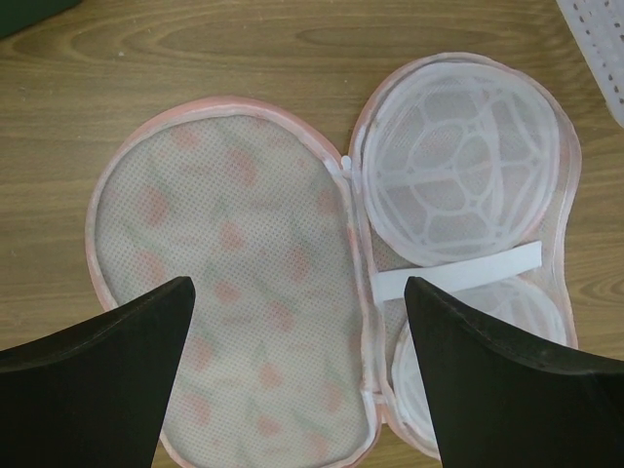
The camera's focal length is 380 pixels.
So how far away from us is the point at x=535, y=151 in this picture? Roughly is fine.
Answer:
29 cm
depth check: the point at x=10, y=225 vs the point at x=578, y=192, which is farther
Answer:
The point at x=578, y=192
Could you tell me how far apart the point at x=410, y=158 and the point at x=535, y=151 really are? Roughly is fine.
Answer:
10 cm
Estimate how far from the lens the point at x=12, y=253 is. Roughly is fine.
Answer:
27 cm
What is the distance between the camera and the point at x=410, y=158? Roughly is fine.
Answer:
29 cm
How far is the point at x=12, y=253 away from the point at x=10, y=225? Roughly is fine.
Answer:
2 cm
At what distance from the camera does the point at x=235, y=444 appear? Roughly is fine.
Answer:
31 cm
